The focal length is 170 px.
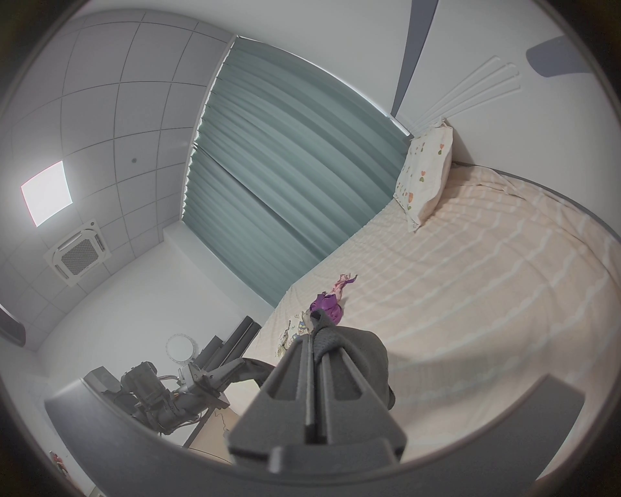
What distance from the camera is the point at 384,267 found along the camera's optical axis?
63.2 centimetres

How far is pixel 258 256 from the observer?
8.484 ft

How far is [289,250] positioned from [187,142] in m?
2.230

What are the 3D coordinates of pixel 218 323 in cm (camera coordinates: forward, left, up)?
(270.1, 167.9, -137.5)

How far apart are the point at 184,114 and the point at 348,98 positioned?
2005 millimetres

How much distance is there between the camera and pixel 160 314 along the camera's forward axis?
220.7 cm

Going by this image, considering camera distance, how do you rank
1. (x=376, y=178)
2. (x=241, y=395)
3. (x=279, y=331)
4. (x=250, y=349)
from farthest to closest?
(x=376, y=178) > (x=250, y=349) > (x=279, y=331) > (x=241, y=395)

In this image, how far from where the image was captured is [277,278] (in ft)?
8.719

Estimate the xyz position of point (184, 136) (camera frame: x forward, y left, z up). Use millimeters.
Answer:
(1726, 1752, 1582)

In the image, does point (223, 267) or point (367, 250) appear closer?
point (367, 250)

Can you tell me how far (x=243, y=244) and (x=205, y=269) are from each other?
3.383 feet

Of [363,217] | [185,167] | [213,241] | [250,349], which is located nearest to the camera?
[250,349]

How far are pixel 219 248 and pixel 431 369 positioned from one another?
330.6 centimetres

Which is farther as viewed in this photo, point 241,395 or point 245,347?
point 245,347

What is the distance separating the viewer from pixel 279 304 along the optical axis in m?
1.776

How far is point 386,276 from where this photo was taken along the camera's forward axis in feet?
1.896

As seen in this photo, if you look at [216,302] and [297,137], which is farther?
[216,302]

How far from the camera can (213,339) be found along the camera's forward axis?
2.270 meters

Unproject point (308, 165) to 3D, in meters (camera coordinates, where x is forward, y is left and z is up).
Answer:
(1.609, 0.009, 0.856)

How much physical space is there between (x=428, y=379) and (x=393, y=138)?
1666 mm

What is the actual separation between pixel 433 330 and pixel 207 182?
2918 millimetres

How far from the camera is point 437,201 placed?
1.769 feet

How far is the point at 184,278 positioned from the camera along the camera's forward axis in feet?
9.083
